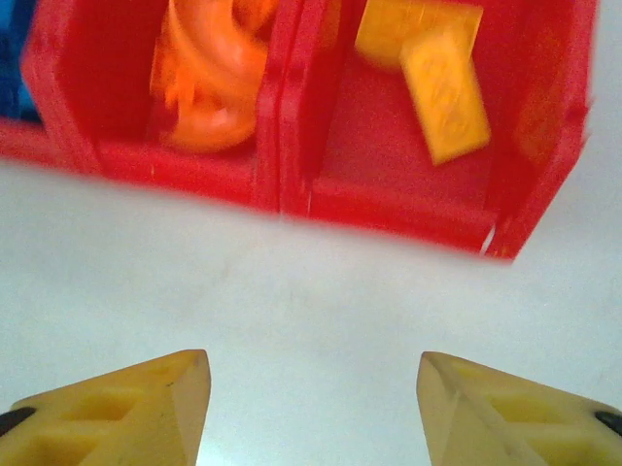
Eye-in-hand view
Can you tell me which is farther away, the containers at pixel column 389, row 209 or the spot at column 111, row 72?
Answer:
spot at column 111, row 72
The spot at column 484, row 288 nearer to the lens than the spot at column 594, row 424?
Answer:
No.
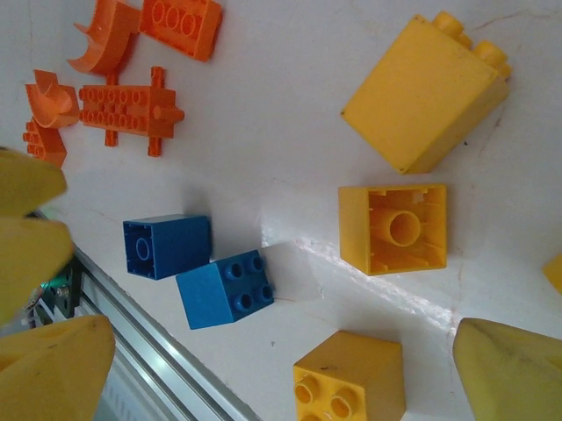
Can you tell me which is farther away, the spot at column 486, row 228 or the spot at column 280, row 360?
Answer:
spot at column 280, row 360
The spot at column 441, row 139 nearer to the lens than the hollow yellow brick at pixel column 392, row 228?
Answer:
Yes.
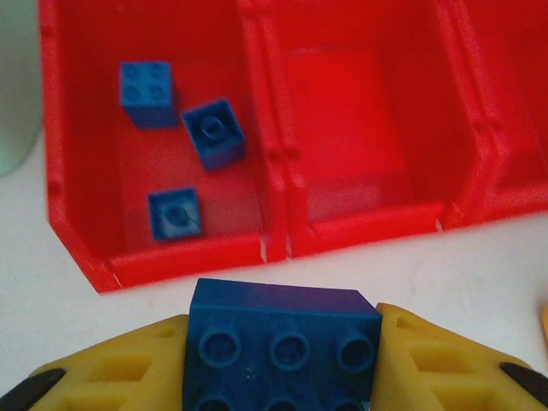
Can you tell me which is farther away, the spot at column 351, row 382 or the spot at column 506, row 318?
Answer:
spot at column 506, row 318
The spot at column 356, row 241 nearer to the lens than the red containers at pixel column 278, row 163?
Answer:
No.
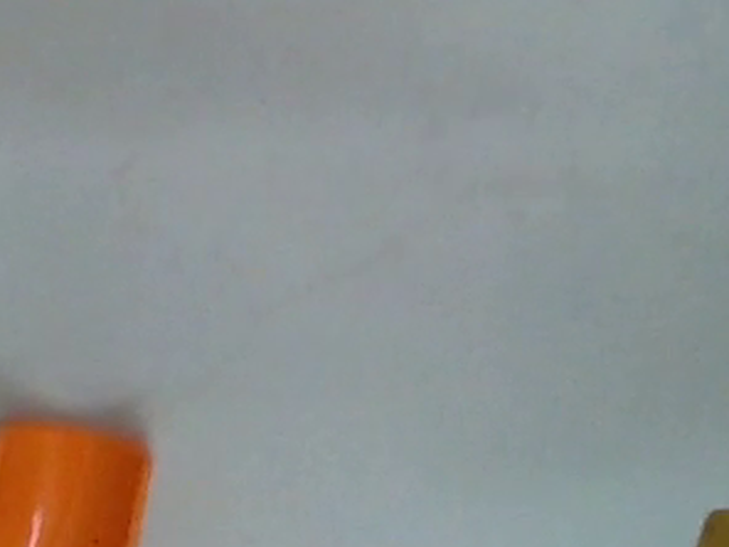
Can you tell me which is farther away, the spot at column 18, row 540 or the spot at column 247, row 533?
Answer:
spot at column 247, row 533
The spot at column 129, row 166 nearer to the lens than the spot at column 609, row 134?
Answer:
Yes.
